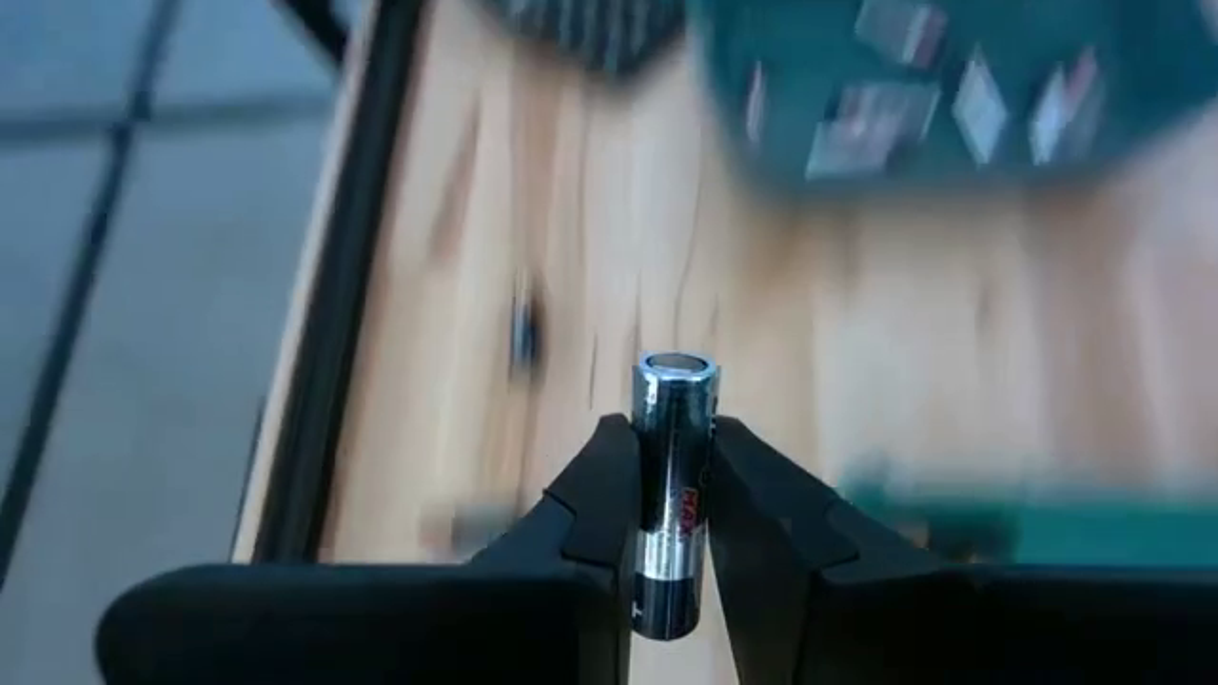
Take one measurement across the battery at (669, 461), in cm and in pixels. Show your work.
Physical span ≈ 4.6 cm
Opposite edges: (656, 640), (678, 353)
Span in pixels = √((678 − 656)² + (640 − 353)²) = 288 px
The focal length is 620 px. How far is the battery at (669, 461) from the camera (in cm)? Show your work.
Distance = focal length × physical span / span in pixels = 620 × 4.6 / 288 = 9.9 cm
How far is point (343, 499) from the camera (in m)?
0.29
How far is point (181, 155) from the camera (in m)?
1.40
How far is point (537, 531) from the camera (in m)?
0.07
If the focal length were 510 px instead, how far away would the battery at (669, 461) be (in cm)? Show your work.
Distance = focal length × physical span / span in pixels = 510 × 4.6 / 288 = 8.1 cm
